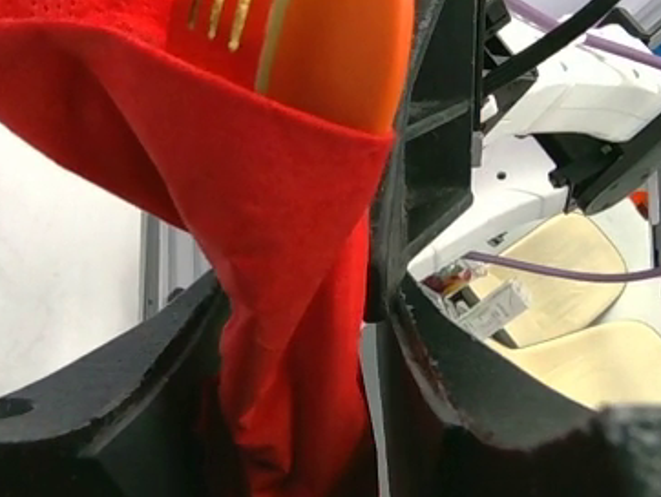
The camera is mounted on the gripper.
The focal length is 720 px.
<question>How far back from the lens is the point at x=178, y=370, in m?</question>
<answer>0.089 m</answer>
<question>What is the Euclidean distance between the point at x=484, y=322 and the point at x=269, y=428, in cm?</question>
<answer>94.5 cm</answer>
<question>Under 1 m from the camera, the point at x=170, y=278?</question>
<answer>Yes</answer>
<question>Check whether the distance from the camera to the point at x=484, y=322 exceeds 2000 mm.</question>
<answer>No</answer>
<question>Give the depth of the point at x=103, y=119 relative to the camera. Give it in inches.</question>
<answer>3.2 in</answer>
